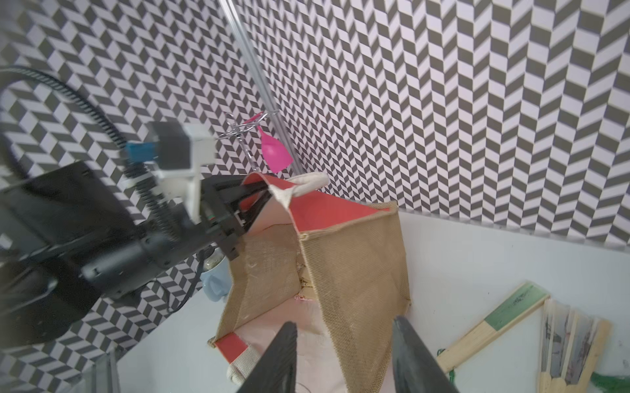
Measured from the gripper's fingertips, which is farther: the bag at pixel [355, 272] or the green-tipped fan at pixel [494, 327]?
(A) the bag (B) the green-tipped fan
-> (B) the green-tipped fan
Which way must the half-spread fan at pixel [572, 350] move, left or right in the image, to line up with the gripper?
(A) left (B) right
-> (A) left
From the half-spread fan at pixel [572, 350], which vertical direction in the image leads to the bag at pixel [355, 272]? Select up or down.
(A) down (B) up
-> (B) up
